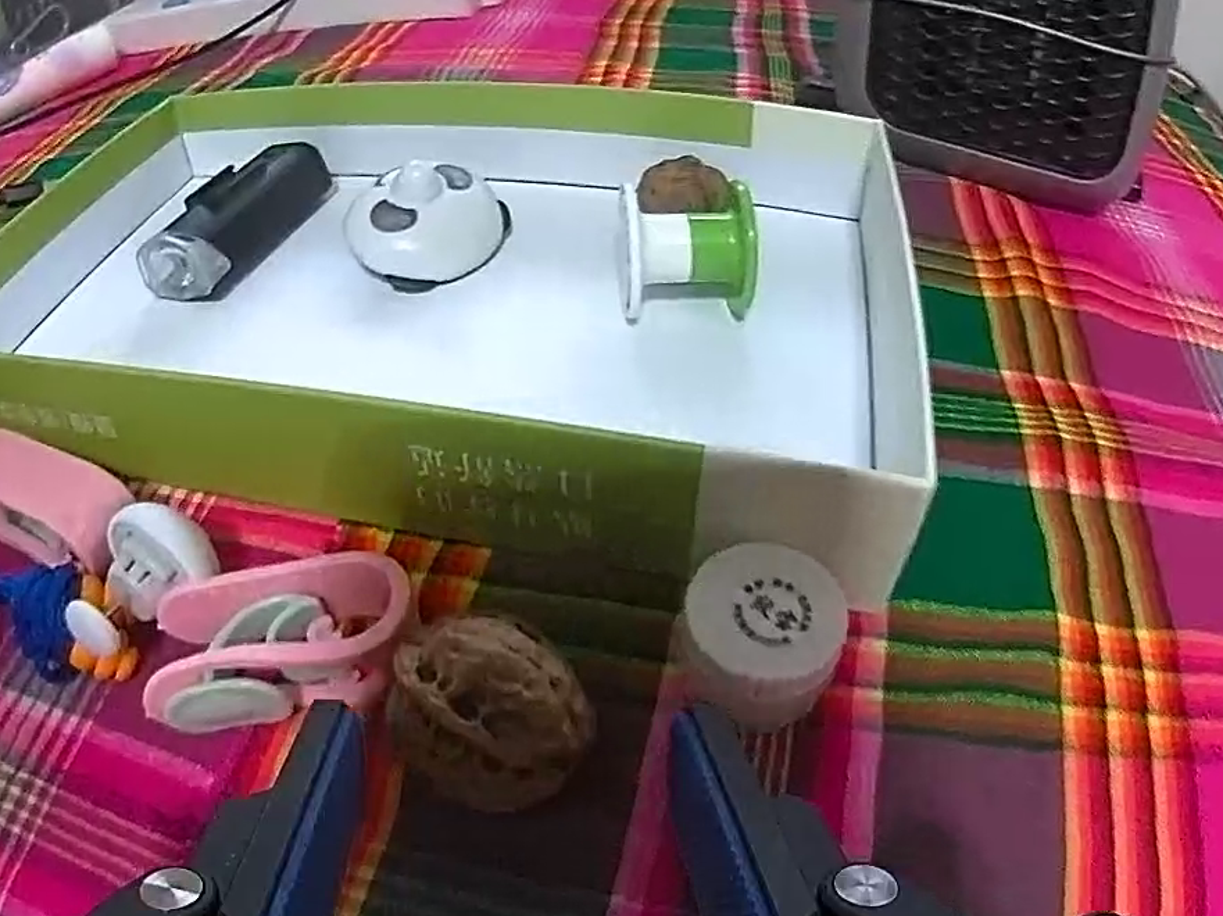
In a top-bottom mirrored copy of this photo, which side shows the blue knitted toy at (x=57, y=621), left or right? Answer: Left
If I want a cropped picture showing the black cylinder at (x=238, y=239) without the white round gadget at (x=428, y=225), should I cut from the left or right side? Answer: Right
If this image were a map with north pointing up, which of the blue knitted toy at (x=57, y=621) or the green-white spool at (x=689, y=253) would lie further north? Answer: The green-white spool
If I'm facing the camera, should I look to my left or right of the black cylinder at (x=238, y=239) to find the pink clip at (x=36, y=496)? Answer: Right
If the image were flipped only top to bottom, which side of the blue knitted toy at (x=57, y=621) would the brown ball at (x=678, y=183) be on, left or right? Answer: Right
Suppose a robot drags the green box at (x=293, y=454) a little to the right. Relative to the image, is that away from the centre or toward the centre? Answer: Toward the centre
